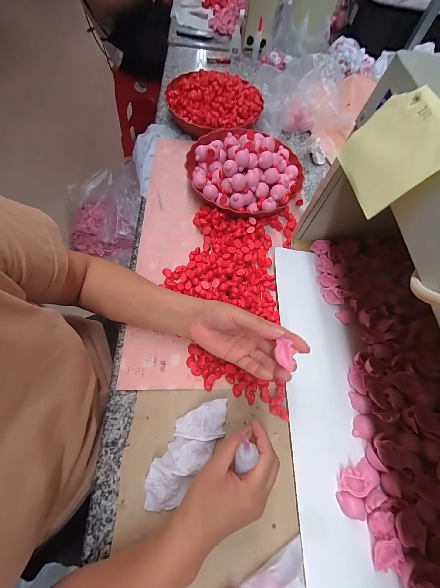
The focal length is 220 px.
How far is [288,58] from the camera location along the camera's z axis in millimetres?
678

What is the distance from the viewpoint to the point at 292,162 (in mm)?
472

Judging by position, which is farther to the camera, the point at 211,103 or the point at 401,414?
the point at 211,103

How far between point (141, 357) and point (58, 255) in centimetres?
17.8

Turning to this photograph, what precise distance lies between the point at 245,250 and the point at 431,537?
44.0cm

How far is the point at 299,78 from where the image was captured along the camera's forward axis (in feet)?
1.698

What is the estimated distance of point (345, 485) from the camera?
27.9 cm

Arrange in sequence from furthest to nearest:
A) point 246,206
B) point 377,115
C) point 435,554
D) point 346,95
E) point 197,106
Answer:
point 346,95, point 197,106, point 246,206, point 435,554, point 377,115

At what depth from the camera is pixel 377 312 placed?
365 millimetres

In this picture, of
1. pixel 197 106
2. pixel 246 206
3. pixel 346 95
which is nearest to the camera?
pixel 246 206

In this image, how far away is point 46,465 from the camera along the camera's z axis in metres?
0.216

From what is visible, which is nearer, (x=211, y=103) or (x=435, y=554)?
(x=435, y=554)

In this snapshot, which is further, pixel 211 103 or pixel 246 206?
pixel 211 103

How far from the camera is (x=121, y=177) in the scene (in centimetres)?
114.9

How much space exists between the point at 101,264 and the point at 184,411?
0.822ft

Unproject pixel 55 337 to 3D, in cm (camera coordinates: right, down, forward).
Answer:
(-16.9, 4.5, 22.8)

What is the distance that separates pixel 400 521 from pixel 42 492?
39.1cm

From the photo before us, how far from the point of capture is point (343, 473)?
28.6cm

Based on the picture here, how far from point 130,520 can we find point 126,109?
72.38 inches

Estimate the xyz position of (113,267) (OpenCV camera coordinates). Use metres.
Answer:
(-0.165, -0.041, 0.343)

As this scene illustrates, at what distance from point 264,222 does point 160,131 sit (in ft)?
1.211

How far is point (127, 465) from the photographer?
0.290 metres

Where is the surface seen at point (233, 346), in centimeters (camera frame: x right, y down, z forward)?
(1.8, 6.8, 28.9)
